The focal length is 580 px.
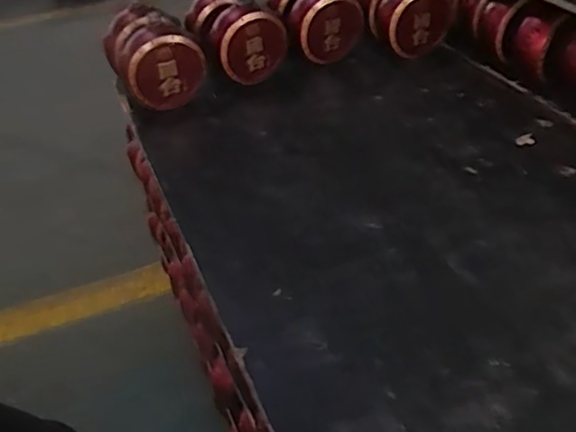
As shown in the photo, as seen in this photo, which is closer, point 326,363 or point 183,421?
point 326,363

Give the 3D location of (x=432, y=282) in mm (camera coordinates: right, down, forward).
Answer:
(161, 74, 644)

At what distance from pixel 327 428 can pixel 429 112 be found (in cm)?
56.4

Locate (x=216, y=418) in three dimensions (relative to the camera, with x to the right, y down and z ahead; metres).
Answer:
(-0.164, 0.462, 1.338)

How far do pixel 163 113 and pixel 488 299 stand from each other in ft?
2.02

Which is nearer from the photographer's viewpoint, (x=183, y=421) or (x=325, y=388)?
(x=325, y=388)

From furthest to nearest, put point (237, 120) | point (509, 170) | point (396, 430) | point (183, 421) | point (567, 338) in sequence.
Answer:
point (183, 421)
point (237, 120)
point (509, 170)
point (567, 338)
point (396, 430)

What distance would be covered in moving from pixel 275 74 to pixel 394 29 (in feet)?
0.74

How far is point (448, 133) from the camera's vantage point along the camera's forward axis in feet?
2.85

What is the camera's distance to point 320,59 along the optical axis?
42.66 inches

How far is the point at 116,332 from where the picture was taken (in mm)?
1501

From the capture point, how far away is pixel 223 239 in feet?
2.44

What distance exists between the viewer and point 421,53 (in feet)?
3.52

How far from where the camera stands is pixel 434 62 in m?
1.06

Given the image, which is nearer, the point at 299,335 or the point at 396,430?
the point at 396,430

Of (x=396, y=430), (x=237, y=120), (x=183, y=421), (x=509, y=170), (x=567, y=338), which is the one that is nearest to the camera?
(x=396, y=430)

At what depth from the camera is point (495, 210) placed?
729 mm

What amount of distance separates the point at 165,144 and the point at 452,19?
56.3 cm

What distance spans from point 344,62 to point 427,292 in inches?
23.95

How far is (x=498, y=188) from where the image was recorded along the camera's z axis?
76.3cm

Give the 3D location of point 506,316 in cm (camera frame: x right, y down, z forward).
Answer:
(22.7, 10.4, 60.4)

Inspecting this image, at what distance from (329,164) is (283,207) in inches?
4.17

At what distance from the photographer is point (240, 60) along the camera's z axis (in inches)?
39.08
